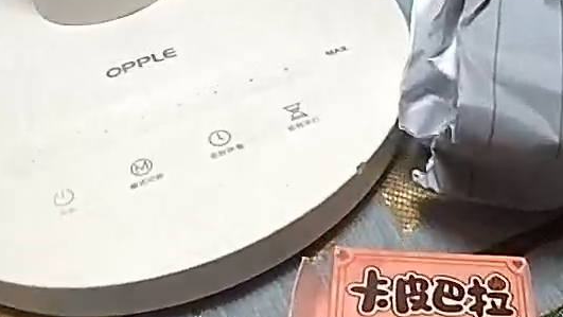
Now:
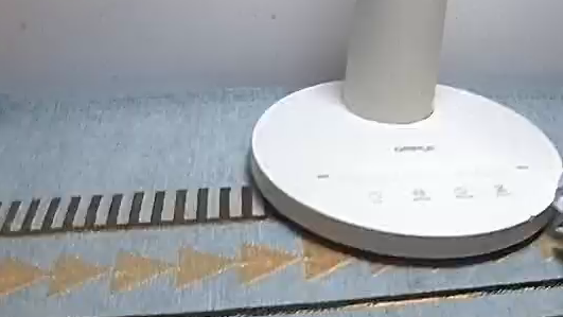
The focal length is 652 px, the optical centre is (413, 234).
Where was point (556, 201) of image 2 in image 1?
[403, 117]
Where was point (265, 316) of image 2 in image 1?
out of view
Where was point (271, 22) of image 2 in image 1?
out of view
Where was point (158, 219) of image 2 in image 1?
out of view
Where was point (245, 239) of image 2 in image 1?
out of view
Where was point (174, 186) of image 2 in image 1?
out of view
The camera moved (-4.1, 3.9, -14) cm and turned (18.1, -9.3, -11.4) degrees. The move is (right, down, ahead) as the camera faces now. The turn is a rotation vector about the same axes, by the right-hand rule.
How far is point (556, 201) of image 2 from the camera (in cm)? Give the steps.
Match in image 1: (403, 117)
Lens distortion: small
Without the rotation = (403, 117) rotated by (-18.1, 9.3, 11.4) degrees = (512, 335)
Disparity in y = 335 - 201 = 134 px
Pixels from centre = 335 - 234 = 101 px
Depth = (focal length · move down - pixels from centre · move ahead) / disparity = (652 · 3.9 - 101 · (-14)) / 134 = (2542.8 - (-1414)) / 134 = 3956.8 / 134 = 29.5 cm
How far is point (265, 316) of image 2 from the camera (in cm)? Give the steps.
Match in image 1: out of view, so can't triangulate
Estimated depth ≈ 23.7 cm
